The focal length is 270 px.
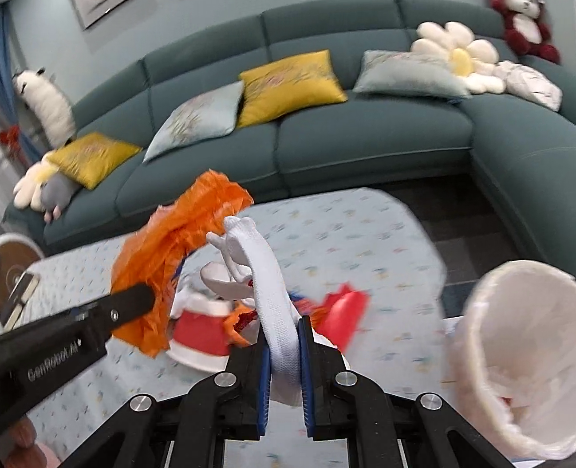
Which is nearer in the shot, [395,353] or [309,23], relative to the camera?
[395,353]

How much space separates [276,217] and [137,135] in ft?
4.31

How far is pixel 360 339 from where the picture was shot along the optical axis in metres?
0.29

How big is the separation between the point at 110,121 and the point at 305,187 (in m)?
1.33

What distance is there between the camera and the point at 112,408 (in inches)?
10.84

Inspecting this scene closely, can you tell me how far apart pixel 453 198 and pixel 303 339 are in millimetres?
1191

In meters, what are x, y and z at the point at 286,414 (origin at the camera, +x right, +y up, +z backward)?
(-0.001, -0.189, -0.245)

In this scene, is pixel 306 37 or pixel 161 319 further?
pixel 306 37

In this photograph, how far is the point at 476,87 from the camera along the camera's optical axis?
88.9 cm

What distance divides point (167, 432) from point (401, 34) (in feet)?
5.22

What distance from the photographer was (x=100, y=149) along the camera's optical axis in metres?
1.16

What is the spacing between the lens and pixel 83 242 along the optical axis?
1.07 meters

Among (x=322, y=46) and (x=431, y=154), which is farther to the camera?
(x=322, y=46)

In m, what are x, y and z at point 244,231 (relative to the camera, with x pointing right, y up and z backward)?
(-0.021, 0.001, -0.131)

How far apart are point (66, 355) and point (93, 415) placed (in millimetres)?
374

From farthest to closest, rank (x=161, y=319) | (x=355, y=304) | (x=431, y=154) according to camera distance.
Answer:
(x=431, y=154) > (x=355, y=304) > (x=161, y=319)

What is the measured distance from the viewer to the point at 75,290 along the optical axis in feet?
1.64

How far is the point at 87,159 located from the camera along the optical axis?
1085mm

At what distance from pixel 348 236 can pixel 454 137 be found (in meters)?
0.66

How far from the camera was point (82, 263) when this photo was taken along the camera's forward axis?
570 millimetres

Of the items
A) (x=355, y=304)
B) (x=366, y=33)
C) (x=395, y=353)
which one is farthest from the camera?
(x=366, y=33)

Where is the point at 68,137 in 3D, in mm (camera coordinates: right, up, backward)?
(-1545, 735, -1404)

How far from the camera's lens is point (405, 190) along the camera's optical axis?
44.34 inches
